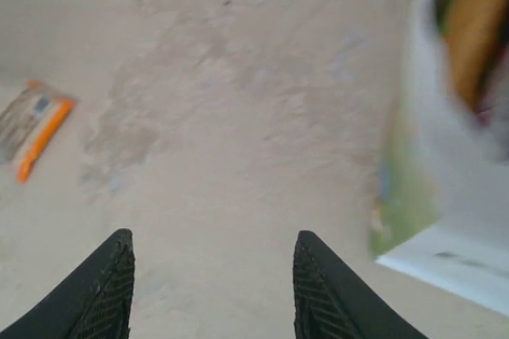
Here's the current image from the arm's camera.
Q1. If an object at the centre and the white paper bag at (466,222) were listed from right to left, would the white paper bag at (466,222) be listed before or after the centre object? Format: JSON
A1. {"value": "before"}

Q2. To lose sight of the yellow-orange snack packet at (22,132) as quickly as possible by panning, which way should the camera go, left or right? Format: JSON
A2. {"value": "right"}

Q3. To move the yellow-orange snack packet at (22,132) away from the middle of the image, do I slide it right or left? Format: JSON
A3. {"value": "left"}

